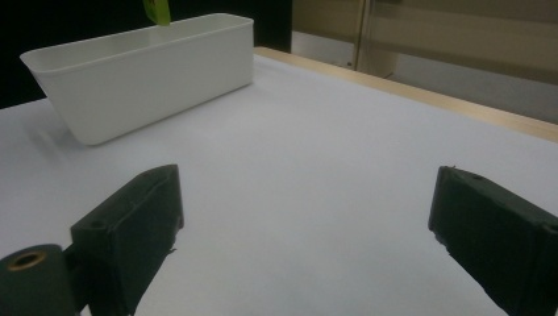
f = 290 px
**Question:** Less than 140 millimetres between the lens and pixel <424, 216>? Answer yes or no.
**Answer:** no

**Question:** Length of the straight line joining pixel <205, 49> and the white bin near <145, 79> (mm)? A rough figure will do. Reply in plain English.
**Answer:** The distance is about 88 millimetres.

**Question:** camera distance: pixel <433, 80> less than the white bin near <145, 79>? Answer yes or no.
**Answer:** no

